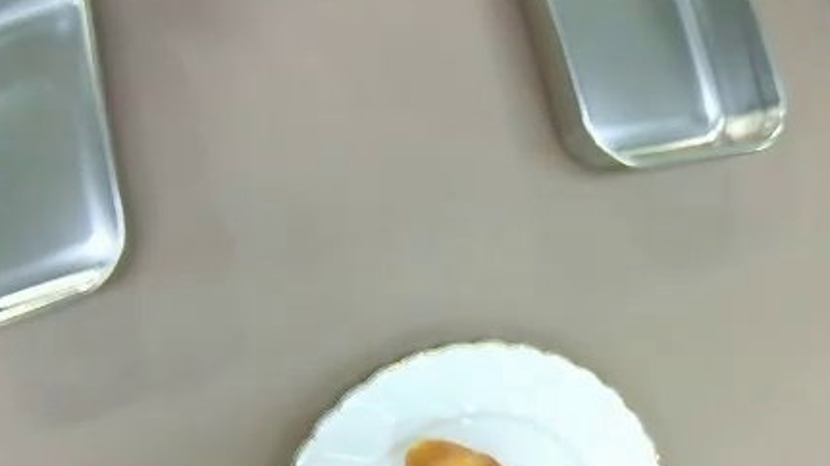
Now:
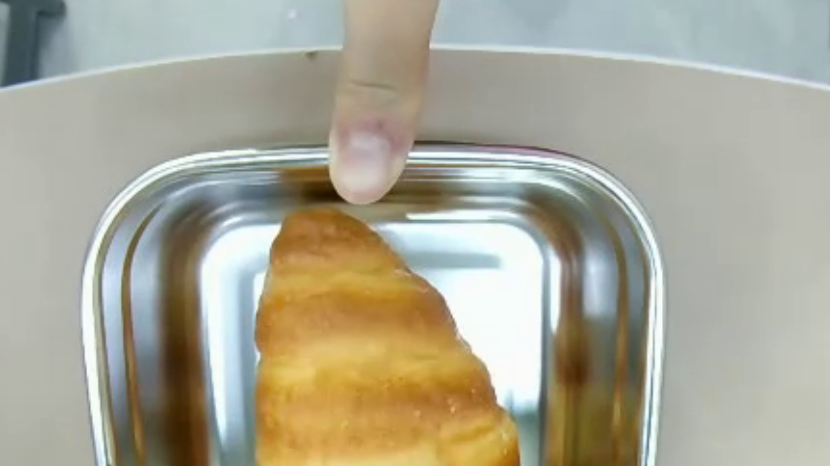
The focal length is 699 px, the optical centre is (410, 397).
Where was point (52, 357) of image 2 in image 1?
out of view
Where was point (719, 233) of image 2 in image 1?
out of view
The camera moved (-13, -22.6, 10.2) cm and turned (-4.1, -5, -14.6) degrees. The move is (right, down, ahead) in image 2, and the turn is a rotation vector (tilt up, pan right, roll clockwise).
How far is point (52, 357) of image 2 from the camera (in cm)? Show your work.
In image 1: out of view, so can't triangulate
Depth ~ 19.9 cm
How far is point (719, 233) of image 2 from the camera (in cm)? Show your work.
In image 1: out of view, so can't triangulate
Depth ~ 19.5 cm
